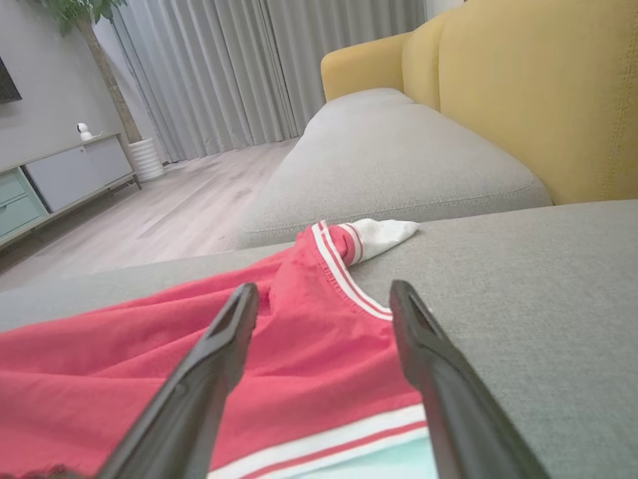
**What's the depth of the surface at 282,140 in this frame?**
11.7 ft

**Between the surface at 554,225 and the surface at 298,104, how much farther out is the latter?**
10.1 ft

**Does the surface at 357,430 lie farther from the camera than the yellow backrest seen at 591,100? Return a boolean.**
False

**dist the yellow backrest seen at 591,100 to the surface at 291,130?**
10.8 ft

**Tell me the distance from the camera to the surface at 444,260.**
1.0 ft

**What depth does the camera see the surface at 291,130 at?**
11.6 ft

**What's the 3D distance the surface at 282,140 to the surface at 357,430?**
11.9 ft

